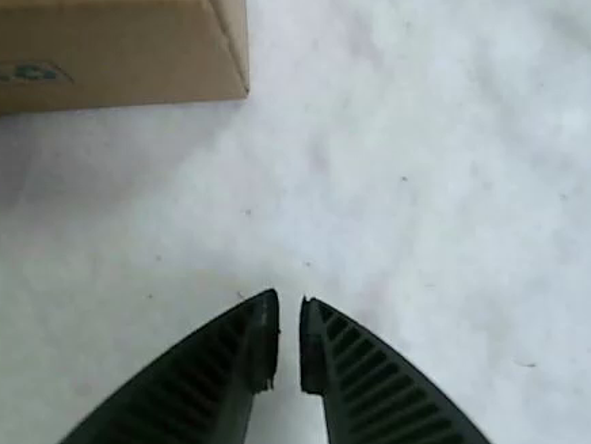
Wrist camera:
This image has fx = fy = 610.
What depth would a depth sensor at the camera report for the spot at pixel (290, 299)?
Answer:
159 millimetres.
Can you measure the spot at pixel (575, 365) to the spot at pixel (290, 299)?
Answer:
72 millimetres.
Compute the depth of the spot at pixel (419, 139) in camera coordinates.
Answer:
160 millimetres.
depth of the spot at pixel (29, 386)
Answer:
156 millimetres.
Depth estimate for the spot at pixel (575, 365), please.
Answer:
150 millimetres.
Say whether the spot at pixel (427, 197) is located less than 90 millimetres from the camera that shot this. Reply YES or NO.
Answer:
NO.
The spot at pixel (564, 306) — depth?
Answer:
152 millimetres.
